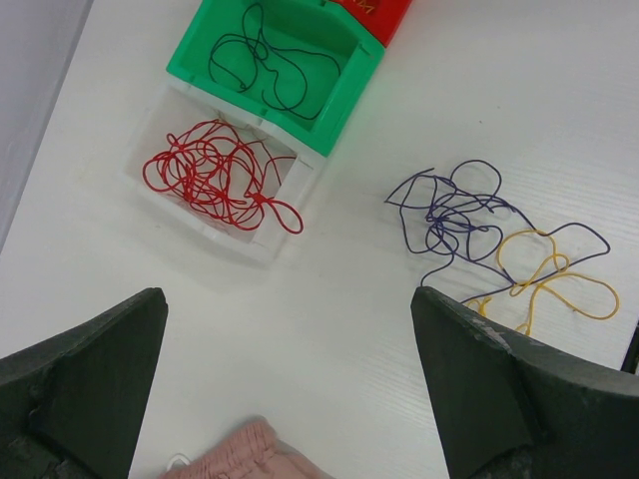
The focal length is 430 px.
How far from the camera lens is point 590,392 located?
6.4 cm

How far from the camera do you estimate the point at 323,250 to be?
44.5 centimetres

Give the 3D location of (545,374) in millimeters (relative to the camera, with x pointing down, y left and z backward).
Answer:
(24, -39, -77)

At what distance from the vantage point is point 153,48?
531 mm

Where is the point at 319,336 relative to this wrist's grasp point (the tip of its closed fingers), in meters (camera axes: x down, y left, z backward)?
(0.079, -0.011, -0.287)

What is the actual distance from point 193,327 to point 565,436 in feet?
1.468

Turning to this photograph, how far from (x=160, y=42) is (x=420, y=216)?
38.8 centimetres

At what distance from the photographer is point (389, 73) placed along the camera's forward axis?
448 mm

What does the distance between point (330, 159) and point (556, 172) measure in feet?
0.689

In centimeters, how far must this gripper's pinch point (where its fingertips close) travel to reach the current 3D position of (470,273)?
30.0

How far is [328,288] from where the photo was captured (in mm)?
439

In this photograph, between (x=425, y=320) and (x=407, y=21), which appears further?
(x=407, y=21)

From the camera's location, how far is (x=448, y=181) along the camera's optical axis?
42.1 centimetres

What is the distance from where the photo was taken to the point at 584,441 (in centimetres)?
6.4

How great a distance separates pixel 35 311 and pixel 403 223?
474mm

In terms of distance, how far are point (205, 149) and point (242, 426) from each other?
0.294 metres

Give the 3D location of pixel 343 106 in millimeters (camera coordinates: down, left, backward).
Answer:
(-130, -23, -424)

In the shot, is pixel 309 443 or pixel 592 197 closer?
pixel 592 197

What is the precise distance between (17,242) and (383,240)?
1.596ft

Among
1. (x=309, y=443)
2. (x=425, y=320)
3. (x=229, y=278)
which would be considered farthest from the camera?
(x=229, y=278)

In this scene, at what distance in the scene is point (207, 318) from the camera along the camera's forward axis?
0.470 metres

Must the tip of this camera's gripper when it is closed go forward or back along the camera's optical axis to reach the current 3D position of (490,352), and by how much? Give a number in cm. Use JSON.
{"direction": "back", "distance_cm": 5.6}

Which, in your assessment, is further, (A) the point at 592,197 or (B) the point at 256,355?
(B) the point at 256,355

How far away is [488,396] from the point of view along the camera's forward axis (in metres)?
0.094

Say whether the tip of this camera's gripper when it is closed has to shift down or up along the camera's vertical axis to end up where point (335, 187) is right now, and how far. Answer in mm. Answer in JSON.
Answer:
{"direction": "up", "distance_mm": 73}

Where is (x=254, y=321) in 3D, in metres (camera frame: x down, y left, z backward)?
(0.088, 0.070, -0.455)

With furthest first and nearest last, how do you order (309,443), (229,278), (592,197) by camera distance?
(229,278), (309,443), (592,197)
